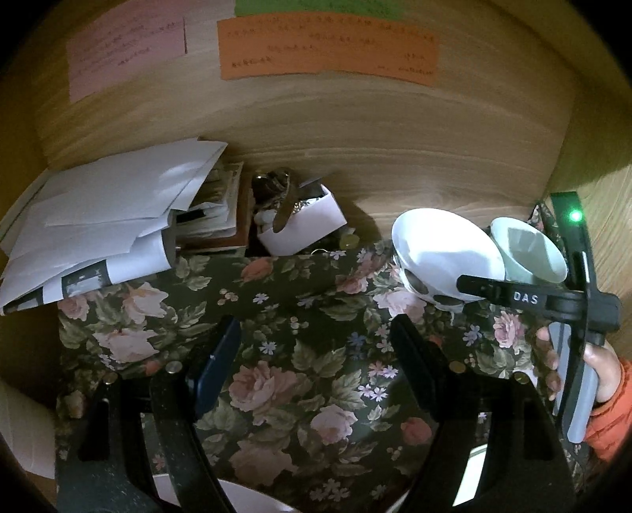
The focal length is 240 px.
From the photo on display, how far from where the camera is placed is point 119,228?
0.102 metres

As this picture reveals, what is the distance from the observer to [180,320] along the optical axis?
15.0 centimetres

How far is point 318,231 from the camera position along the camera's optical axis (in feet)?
0.684

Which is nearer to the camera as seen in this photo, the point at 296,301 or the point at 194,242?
the point at 194,242

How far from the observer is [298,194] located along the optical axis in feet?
0.641

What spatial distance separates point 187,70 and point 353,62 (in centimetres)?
14.9

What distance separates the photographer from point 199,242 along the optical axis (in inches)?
5.76

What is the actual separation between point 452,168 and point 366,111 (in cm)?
14.0

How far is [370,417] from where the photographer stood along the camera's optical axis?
16.1cm

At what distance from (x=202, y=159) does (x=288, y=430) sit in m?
0.220

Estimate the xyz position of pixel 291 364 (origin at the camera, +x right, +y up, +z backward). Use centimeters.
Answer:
(-2.0, -9.6, -19.6)

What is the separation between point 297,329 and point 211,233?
12.2 cm

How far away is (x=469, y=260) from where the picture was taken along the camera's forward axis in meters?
0.265

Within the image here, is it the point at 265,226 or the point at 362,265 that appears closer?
the point at 265,226

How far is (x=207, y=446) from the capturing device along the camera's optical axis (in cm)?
13.6

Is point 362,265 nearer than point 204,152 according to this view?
No

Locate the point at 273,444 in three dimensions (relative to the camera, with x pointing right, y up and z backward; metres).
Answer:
(-0.032, -0.149, -0.145)

